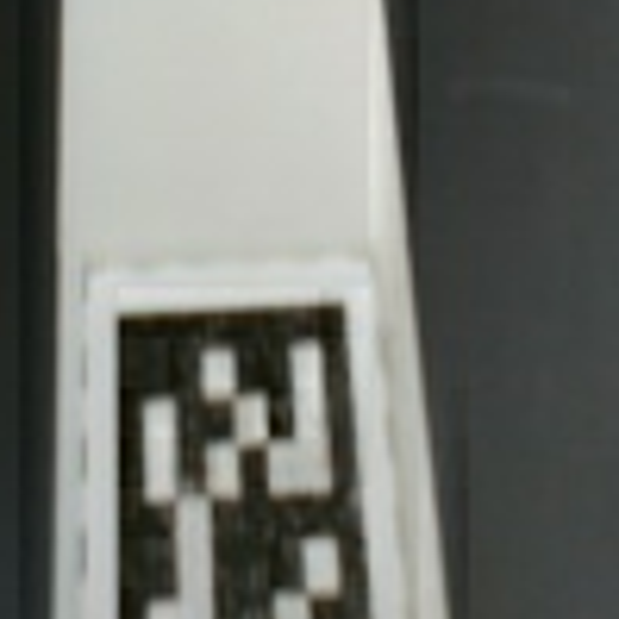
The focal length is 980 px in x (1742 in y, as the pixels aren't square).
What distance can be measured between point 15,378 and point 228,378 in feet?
0.359

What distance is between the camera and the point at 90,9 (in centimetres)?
9.1

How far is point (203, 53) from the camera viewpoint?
0.297ft

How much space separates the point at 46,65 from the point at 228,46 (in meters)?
0.109

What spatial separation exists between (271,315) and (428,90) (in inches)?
5.10

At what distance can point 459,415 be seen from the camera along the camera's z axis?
19.8cm

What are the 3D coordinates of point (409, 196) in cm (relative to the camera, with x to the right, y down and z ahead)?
(2.0, -1.3, 20.3)

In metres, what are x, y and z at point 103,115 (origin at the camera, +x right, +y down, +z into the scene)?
(-0.019, -0.010, 0.088)

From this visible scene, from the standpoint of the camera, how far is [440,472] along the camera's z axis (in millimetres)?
196

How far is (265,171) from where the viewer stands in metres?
0.088

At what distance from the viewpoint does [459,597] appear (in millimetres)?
193

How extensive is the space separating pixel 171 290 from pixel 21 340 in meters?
0.107

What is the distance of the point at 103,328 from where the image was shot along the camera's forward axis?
8.2 cm

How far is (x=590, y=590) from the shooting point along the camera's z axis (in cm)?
19.9

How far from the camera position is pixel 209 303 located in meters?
0.083

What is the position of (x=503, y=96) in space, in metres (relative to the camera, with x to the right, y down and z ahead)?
(0.039, -0.025, 0.211)
